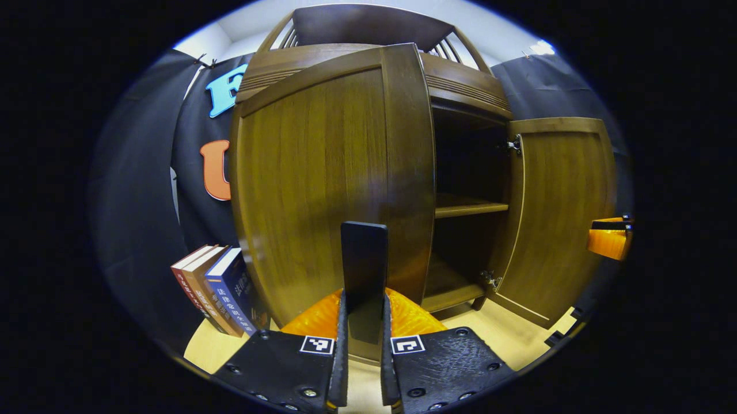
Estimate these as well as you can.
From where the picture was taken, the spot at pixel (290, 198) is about 17.9 cm away.
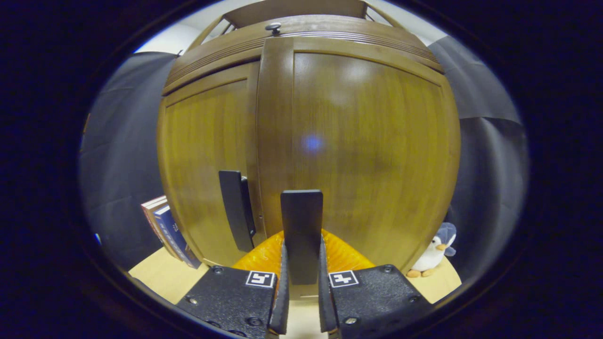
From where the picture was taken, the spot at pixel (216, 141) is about 18.3 cm away.
